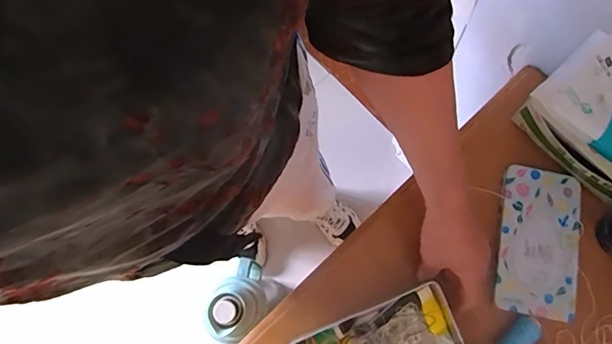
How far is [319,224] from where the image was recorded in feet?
3.698

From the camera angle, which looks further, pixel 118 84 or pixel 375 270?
pixel 375 270

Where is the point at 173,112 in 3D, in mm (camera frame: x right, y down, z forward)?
(-50, -23, 181)

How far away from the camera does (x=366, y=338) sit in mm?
448

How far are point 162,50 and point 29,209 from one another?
78mm

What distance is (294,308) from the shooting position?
499 millimetres

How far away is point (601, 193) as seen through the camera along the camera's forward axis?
1.525ft

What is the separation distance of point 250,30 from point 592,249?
0.481m

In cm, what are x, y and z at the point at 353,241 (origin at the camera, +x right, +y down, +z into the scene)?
(5.8, 7.9, 50.8)

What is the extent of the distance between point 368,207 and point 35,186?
1027 millimetres

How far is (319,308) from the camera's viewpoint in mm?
496

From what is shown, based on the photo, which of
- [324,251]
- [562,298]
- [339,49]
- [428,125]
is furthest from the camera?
[324,251]

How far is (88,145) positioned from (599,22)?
0.475m

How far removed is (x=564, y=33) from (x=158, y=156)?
480 millimetres

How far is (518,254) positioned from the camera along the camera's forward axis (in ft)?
1.496

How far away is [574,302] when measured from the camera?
437 mm

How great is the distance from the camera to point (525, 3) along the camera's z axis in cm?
47.9

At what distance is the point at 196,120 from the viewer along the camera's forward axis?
0.186 m

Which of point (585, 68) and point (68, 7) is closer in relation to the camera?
point (68, 7)

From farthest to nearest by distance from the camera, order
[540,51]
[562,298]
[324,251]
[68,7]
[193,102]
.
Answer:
1. [324,251]
2. [540,51]
3. [562,298]
4. [193,102]
5. [68,7]

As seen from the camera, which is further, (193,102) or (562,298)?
(562,298)

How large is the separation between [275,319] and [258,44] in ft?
1.235

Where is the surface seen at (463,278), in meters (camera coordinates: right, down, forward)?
(0.159, 0.107, 0.425)
